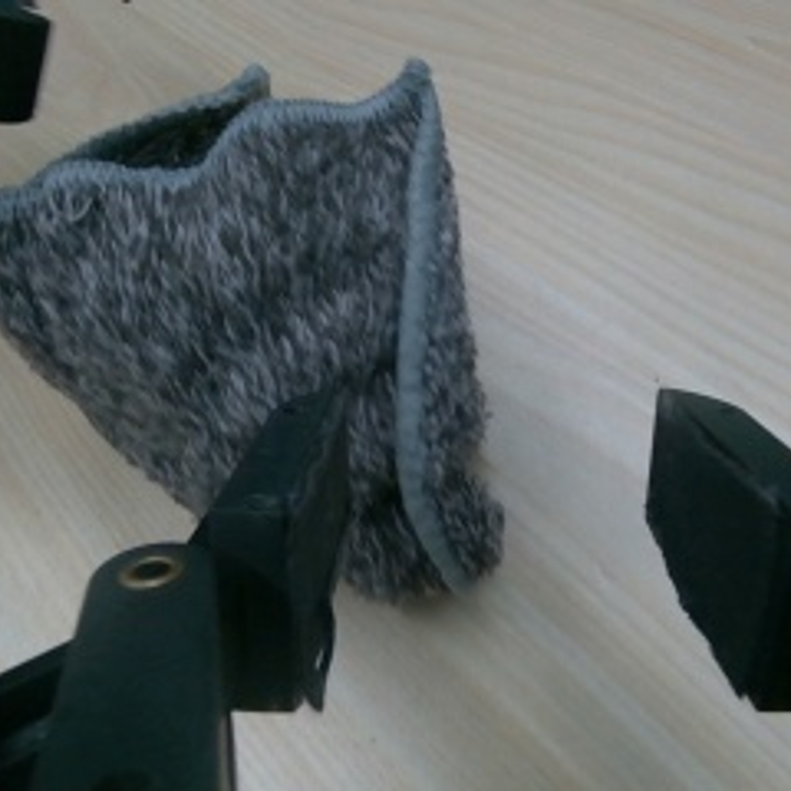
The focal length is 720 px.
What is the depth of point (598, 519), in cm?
18.0
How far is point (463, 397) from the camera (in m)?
0.146
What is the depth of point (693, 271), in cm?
21.8
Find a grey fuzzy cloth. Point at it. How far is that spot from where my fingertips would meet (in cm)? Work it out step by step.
Where the fingertips would meet: pixel (497, 437), depth ≈ 11.2 cm
Grey fuzzy cloth: pixel (215, 265), depth ≈ 13.4 cm
Forward = object depth − fingertip depth = 13.4 − 11.2 = 2.2 cm
Right of the fingertips ≈ -5.1 cm
Down from the fingertips ≈ -3.1 cm
Total distance = √(forward² + right² + down²) = √(2.2² + (-5.1)² + (-3.1)²) = 6.4 cm
